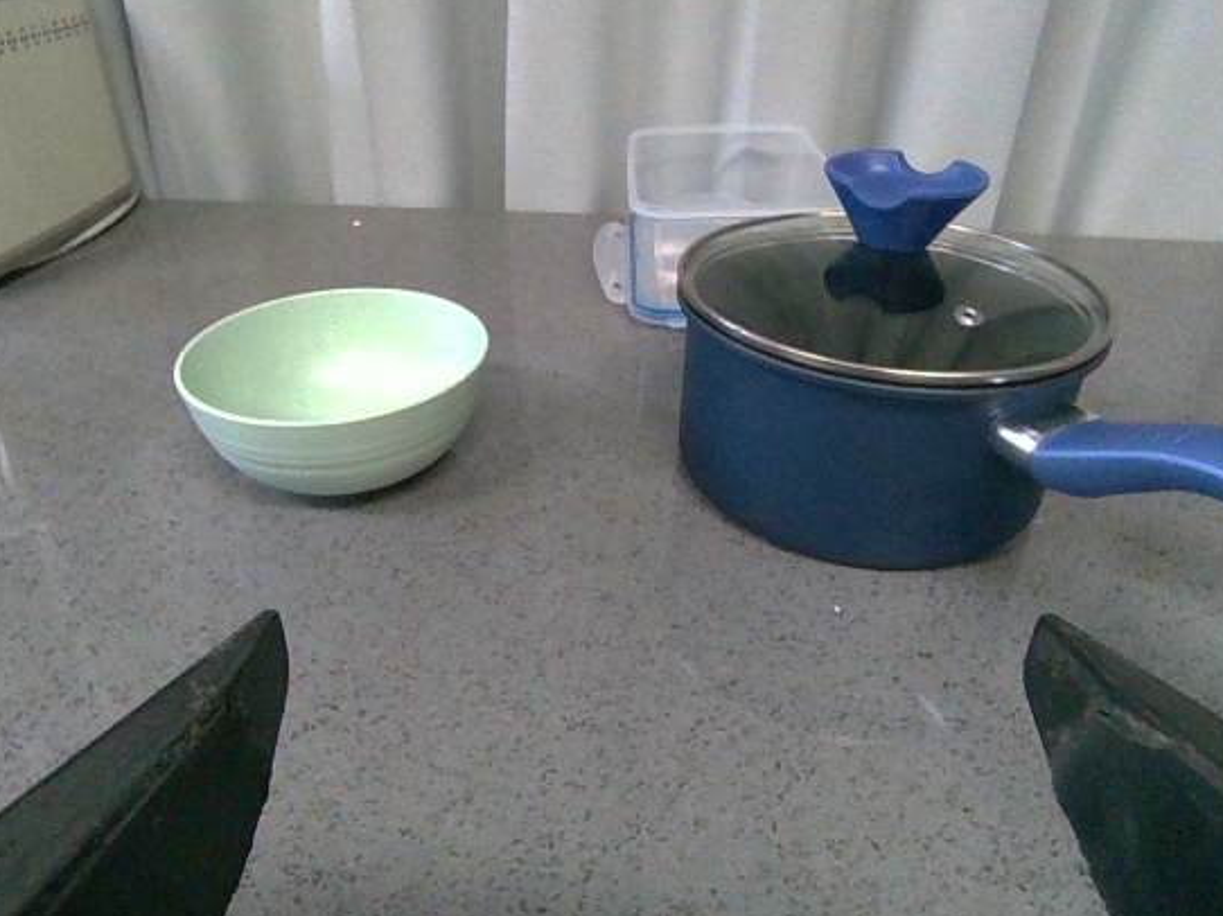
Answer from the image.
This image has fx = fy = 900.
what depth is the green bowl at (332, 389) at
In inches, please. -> 17.4 in
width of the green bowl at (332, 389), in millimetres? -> 118 mm
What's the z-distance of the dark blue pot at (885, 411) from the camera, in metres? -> 0.305 m
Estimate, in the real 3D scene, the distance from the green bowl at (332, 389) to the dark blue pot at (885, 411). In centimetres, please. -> 26.3 cm
